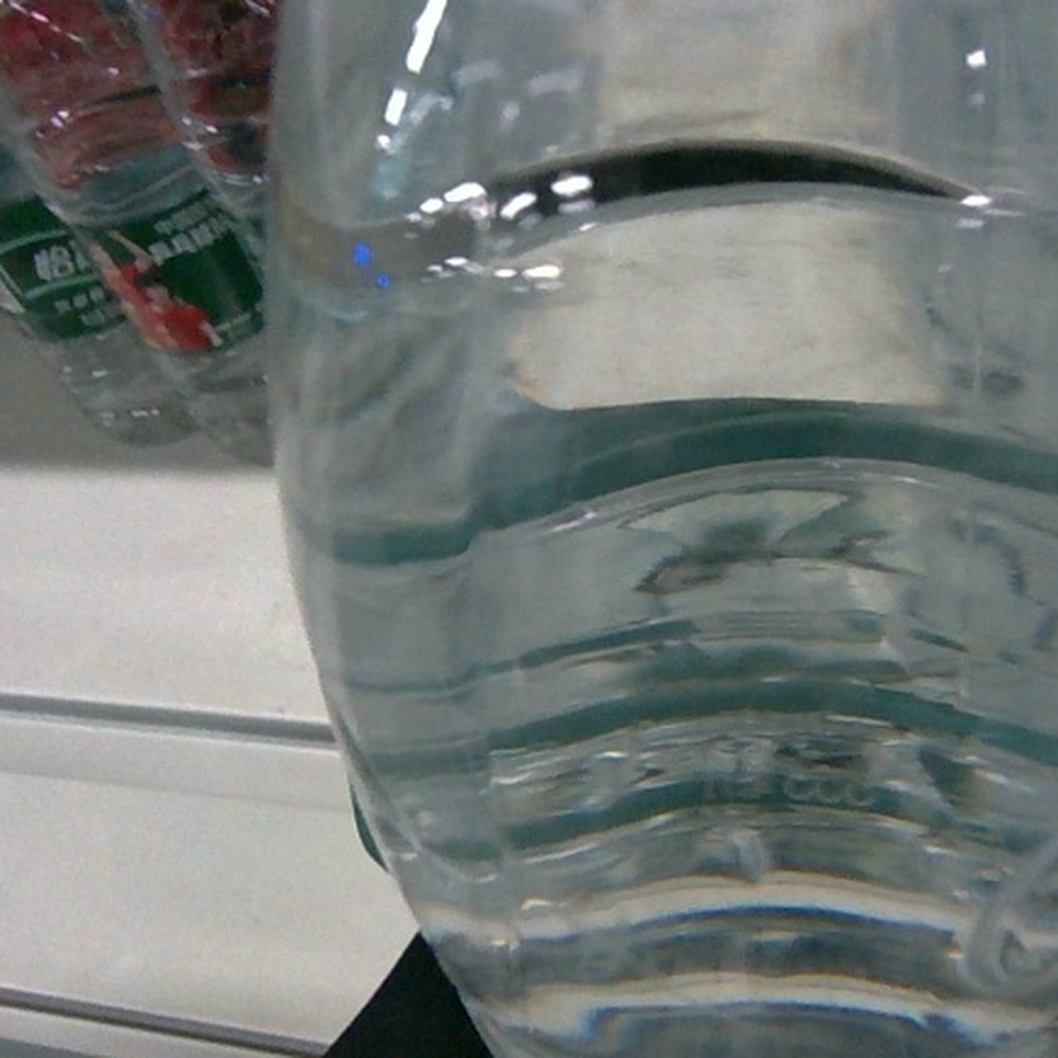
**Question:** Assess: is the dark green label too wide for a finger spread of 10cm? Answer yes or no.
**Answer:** no

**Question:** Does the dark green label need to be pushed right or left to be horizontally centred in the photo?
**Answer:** right

